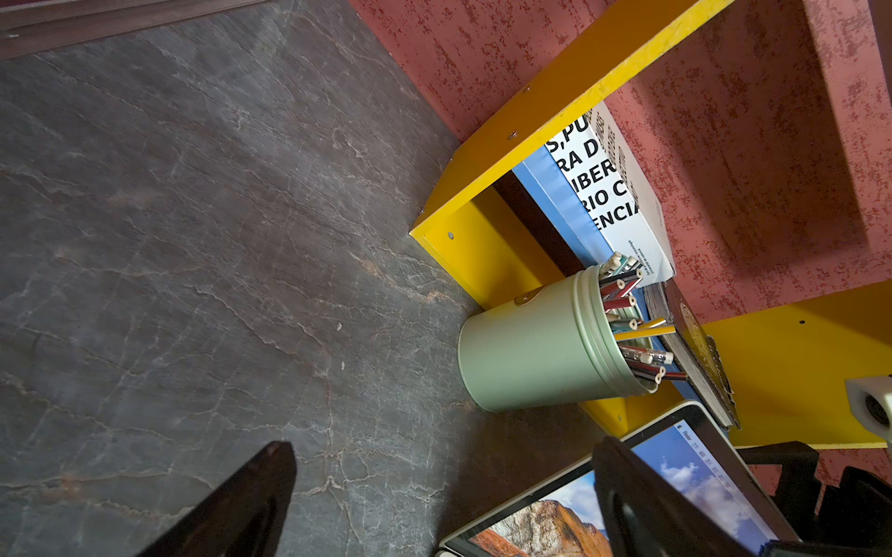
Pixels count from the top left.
The gripper must shift which way to line up with the green pencil cup, left or right?
My answer: right.
Current distance from fingertips to the laptop? Round it.
The fingertips are 0.17 m from the laptop.
The green pencil cup: still ahead of the fingertips after they advance 0.09 m in the direction they face? Reply YES or NO.
YES.
